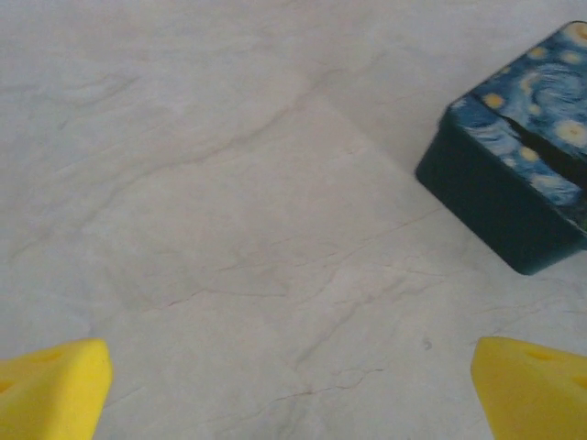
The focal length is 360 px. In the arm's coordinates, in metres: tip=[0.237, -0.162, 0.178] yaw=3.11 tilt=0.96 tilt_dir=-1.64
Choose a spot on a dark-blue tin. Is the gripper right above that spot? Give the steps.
Dark-blue tin: at (514, 174)
Spot straight below the gripper: (279, 393)
Gap right in the image ≈ 0.148 m
Gap up in the image ≈ 0.120 m
Image right, in the arm's axes = (cos(yaw), sin(yaw)) = (cos(3.11), sin(3.11)) = (-1.000, 0.032)
Image up, in the arm's axes = (-sin(yaw), cos(yaw)) = (-0.032, -1.000)
Move = gap right × image right + gap up × image up = 0.148 × (-1.000, 0.032) + 0.120 × (-0.032, -1.000) = (-0.152, -0.115) m
New position = tip + move = (0.237, -0.162) + (-0.152, -0.115) = (0.085, -0.277) m
Length of the move = √((-0.152)² + (-0.115)²) = 0.191 m
Lined up (within 0.02 m)? 0.191 ≥ 0.02, so no
